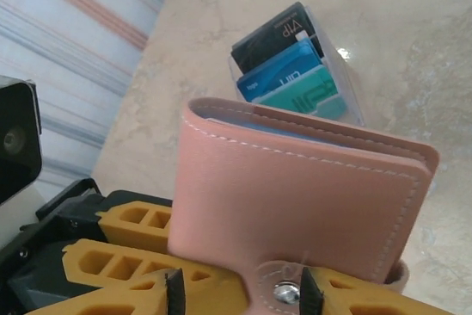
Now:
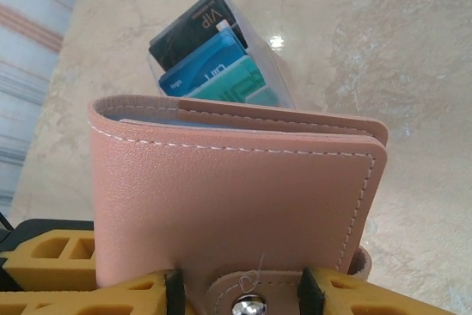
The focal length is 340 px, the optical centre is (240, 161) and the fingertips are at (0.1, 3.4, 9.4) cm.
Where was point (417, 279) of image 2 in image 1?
out of view
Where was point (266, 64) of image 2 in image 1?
[339, 74]
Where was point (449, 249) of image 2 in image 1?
out of view
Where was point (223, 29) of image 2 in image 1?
[302, 39]
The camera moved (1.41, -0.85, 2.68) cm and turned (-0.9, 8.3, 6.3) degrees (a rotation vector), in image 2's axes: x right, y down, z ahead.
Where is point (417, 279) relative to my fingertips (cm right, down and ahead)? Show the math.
Same point in image 1: out of view, so can't triangulate
Estimated depth ≈ 23.4 cm
Right of the camera = (x - centre x) * depth / focal length = (417 - 240) * 23.4 / 340 = 12.2 cm
Down from the camera = (y - centre y) * depth / focal length = (279 - 161) * 23.4 / 340 = 8.1 cm
Offset = (right, down, depth) - fingertips = (12.2, 8.1, 23.4) - (0.1, 3.4, 9.4) = (12.1, 4.7, 14.0) cm
Would closing now pinch that exact spot? no
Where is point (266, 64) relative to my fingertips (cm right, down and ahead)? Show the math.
Same point in image 1: (339, 74)
Lens distortion: small
With the camera's turn undone = (339, 74) rotated by (0.9, -8.3, -6.3) degrees = (278, 63)
Parallax in x = 278 - 266 = 12 px
Pixels from centre = 278 - 240 = 38 px
Depth = (focal length * move right - pixels from centre * move ahead) / parallax = (340 * 1.41 - 38 * 2.68) / 12 = (479.4 - 101.84) / 12 = 377.56 / 12 = 31.5 cm
Right of the camera = (x - centre x) * depth / focal length = (266 - 240) * 31.5 / 340 = 2.4 cm
Down from the camera = (y - centre y) * depth / focal length = (64 - 161) * 31.5 / 340 = -9.0 cm
Offset = (right, down, depth) - fingertips = (2.4, -9.0, 31.5) - (0.1, 3.4, 9.4) = (2.3, -12.4, 22.1) cm
Would closing now pinch that exact spot? no
